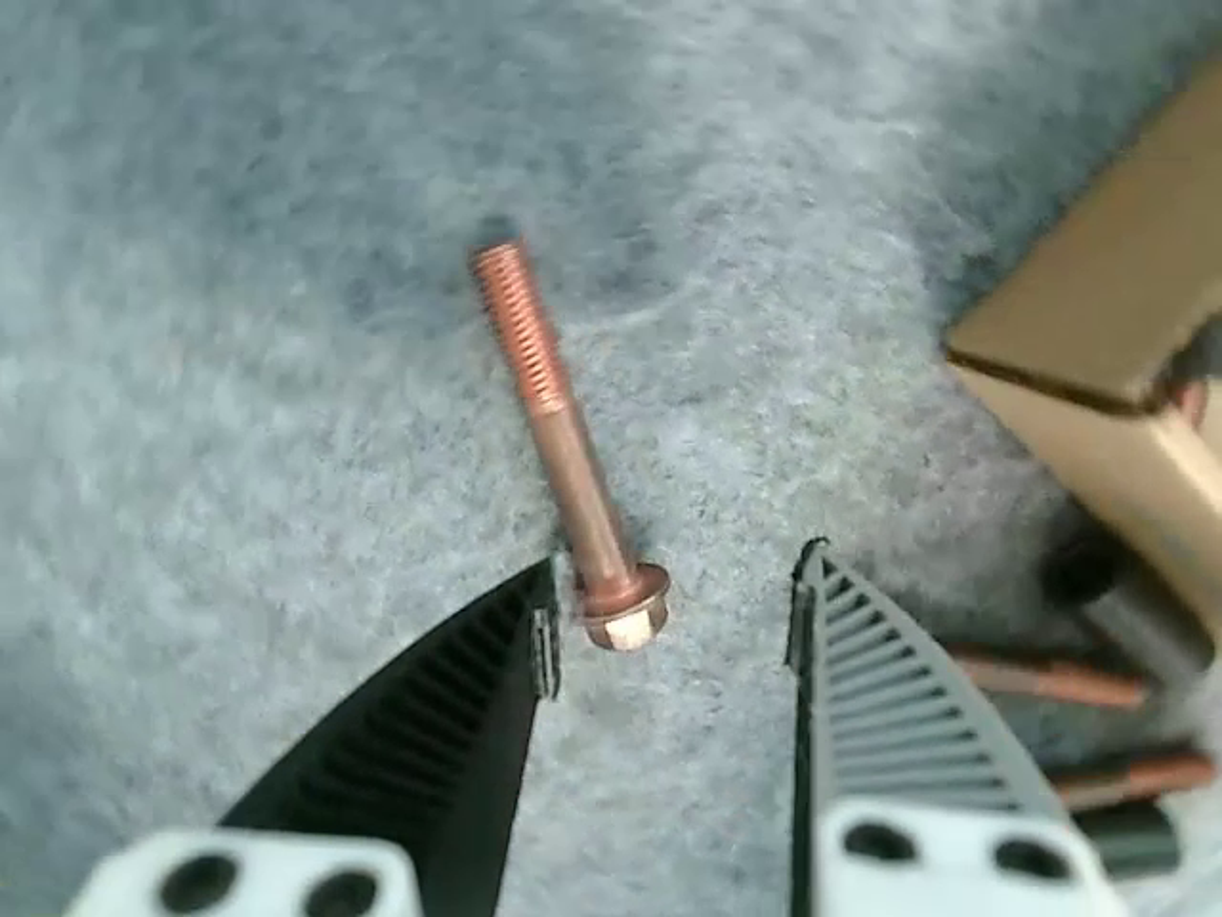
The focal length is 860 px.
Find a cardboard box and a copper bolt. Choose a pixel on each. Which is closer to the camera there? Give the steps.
Cardboard box: pixel (1066, 352), depth ≈ 14.3 cm
Copper bolt: pixel (621, 591), depth ≈ 16.9 cm
Comparison: 14.3 < 16.9
Closer to the camera: cardboard box
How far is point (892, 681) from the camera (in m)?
0.100
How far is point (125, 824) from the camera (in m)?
0.172
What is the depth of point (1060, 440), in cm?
15.7
